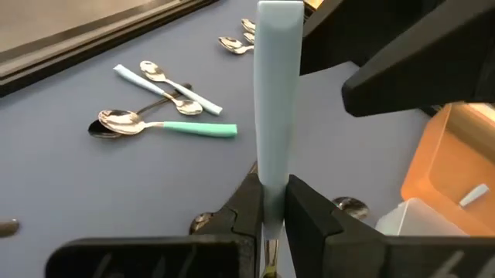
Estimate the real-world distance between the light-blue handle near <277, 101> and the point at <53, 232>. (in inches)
12.6 in
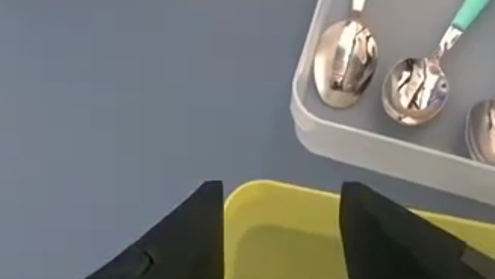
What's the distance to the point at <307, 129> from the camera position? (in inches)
10.2 in
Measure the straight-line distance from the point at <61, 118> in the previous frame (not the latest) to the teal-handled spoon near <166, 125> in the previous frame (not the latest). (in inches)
5.6 in
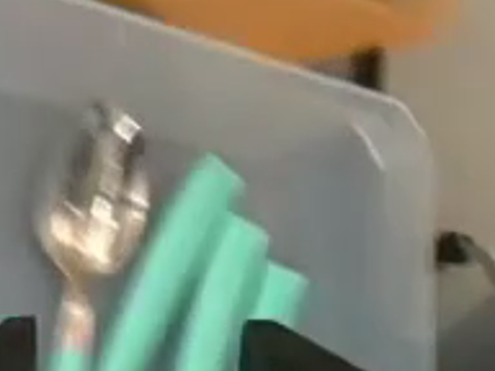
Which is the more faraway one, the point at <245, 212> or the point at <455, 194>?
The point at <455, 194>
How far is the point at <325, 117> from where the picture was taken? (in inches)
11.6 in
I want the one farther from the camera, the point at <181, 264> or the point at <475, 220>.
The point at <475, 220>
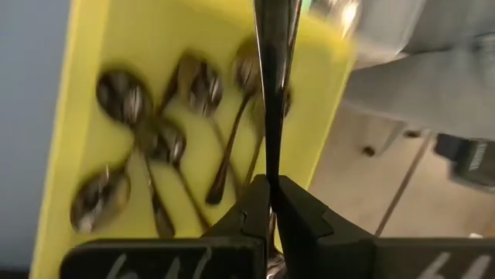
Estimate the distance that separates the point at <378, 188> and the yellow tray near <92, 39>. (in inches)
66.3 in
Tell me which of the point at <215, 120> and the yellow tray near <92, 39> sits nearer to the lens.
The yellow tray near <92, 39>
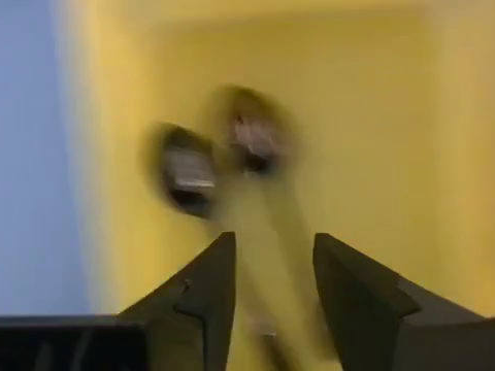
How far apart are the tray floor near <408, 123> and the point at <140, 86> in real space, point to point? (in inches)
6.0 in
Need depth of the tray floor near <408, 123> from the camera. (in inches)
7.6 in
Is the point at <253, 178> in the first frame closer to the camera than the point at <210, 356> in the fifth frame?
No
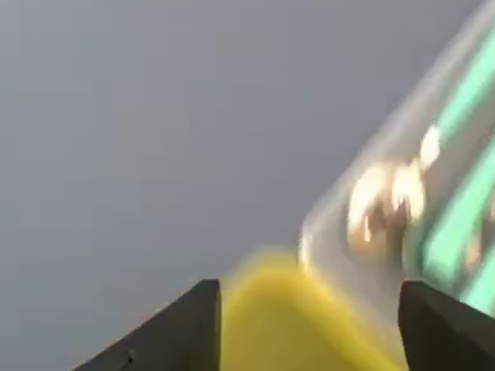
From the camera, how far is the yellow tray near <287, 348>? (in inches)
10.7 in
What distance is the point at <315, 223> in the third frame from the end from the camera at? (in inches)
2.5 in
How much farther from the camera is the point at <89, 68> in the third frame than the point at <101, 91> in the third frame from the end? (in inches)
2.9 in
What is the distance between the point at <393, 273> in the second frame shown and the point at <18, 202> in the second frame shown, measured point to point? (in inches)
10.2 in
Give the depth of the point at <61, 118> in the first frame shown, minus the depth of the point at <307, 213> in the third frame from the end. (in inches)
10.8 in
